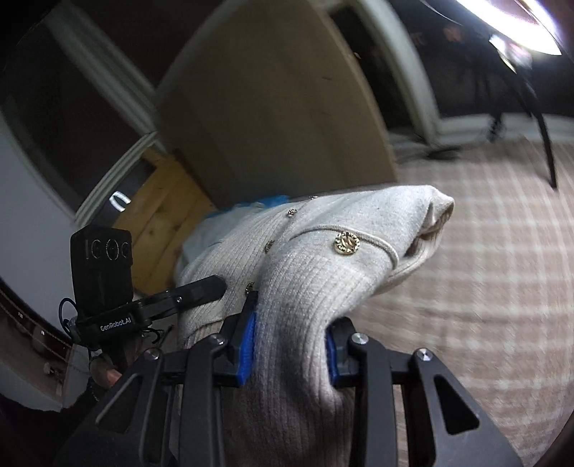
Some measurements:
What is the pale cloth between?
The two black gripper fingers.

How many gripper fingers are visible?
Two fingers.

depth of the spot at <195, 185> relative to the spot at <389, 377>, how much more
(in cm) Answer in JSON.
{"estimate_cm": 69.0}

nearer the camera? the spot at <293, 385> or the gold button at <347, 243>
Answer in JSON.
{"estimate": "spot at <293, 385>"}

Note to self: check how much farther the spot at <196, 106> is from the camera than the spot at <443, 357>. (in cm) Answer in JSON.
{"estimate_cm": 33.2}

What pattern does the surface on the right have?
It has a faint checked pattern of pale lines.

